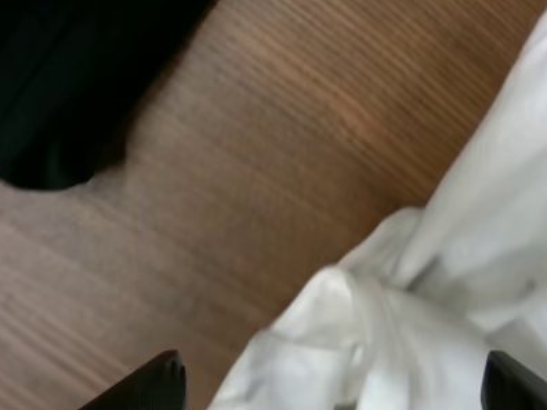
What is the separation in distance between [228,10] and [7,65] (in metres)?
0.07

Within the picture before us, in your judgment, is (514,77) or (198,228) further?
(198,228)

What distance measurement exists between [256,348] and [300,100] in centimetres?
8.5

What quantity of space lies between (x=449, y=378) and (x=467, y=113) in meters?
0.09

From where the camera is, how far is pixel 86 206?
0.574ft

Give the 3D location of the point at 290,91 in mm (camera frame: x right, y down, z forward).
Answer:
(6, -40, 159)

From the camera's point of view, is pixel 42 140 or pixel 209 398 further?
pixel 209 398

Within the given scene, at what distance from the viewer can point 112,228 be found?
6.91 inches

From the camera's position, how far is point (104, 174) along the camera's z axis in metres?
0.17

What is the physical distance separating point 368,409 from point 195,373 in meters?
0.07

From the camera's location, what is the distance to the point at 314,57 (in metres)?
0.16

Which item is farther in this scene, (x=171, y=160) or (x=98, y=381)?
(x=98, y=381)

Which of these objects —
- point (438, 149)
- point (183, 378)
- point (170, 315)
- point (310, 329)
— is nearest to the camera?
point (183, 378)

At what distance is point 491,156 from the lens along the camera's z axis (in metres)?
0.15

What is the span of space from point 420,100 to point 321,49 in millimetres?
39

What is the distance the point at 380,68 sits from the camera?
154 millimetres

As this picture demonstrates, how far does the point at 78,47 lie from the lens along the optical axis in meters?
0.14

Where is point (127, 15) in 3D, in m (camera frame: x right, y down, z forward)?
(-0.043, -0.056, 0.141)

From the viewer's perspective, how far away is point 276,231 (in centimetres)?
16.8

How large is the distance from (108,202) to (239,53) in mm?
72

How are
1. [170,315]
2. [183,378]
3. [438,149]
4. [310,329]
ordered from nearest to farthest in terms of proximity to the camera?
[183,378], [310,329], [438,149], [170,315]

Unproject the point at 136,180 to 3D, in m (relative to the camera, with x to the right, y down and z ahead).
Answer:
(-0.049, -0.009, 0.171)

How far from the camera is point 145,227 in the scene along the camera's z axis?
17.4cm
